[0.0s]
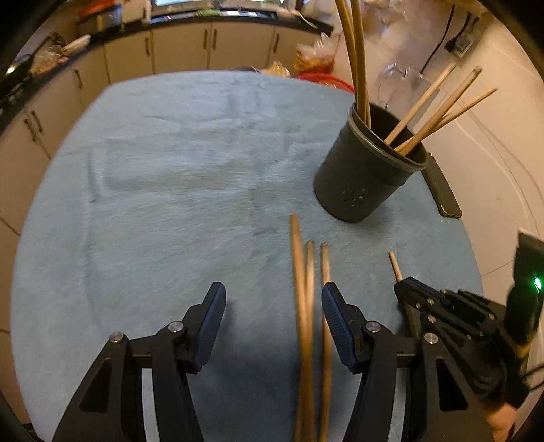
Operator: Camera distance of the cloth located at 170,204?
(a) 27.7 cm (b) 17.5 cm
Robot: b
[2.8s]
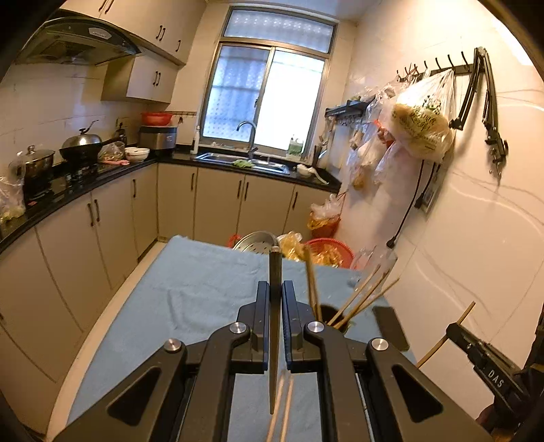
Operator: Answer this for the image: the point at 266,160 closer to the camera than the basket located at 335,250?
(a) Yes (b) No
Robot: b
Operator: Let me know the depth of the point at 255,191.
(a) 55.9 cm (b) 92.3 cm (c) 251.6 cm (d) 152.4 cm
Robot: d
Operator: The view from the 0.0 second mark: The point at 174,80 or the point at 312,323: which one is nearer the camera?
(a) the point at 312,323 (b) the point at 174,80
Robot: a
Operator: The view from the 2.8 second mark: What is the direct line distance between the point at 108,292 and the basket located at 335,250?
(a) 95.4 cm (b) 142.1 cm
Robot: b
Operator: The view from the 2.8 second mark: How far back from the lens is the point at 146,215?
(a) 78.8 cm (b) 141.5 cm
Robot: b
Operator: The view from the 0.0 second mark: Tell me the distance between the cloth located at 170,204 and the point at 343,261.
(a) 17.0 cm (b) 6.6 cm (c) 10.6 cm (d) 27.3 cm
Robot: a
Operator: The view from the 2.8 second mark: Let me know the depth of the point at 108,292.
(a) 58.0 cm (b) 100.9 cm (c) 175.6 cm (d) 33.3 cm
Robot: b
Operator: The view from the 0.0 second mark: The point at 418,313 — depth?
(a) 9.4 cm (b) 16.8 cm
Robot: b
